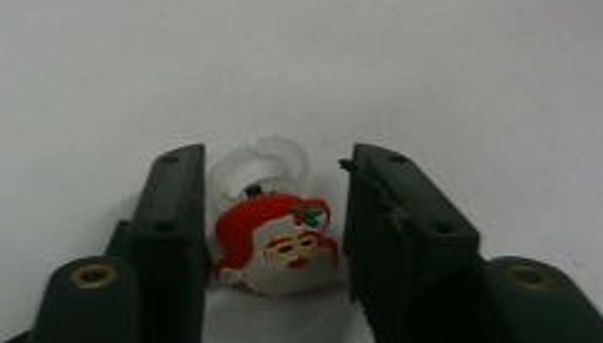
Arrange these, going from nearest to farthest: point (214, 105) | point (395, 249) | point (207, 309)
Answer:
point (395, 249) < point (207, 309) < point (214, 105)

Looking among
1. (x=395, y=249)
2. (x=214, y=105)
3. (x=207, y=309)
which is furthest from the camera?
(x=214, y=105)

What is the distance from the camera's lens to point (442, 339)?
0.075 meters

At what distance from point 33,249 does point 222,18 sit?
76mm

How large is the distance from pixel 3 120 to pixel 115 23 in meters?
0.039

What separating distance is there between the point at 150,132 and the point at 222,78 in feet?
0.076

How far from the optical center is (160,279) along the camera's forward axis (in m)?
0.065

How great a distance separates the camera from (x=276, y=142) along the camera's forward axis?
11.5 centimetres

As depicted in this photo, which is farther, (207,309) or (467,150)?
(467,150)

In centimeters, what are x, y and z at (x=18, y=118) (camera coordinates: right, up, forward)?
(-6.7, 1.3, 12.0)

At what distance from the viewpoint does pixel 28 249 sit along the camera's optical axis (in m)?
0.106

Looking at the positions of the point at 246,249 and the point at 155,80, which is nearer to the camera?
the point at 246,249

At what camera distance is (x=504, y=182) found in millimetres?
128

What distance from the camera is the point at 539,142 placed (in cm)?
13.4

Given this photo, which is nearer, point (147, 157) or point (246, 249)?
point (246, 249)

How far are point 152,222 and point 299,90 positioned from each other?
7.3cm

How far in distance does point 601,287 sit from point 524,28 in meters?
0.070

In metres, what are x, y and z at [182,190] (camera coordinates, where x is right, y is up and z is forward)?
(-0.017, -0.003, 0.077)

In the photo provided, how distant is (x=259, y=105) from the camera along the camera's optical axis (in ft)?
0.427

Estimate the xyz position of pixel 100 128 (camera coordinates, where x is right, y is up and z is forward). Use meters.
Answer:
(-0.047, 0.010, 0.122)

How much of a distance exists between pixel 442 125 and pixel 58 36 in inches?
3.91

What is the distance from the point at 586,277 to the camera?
4.69 inches

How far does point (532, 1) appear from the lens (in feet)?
0.514
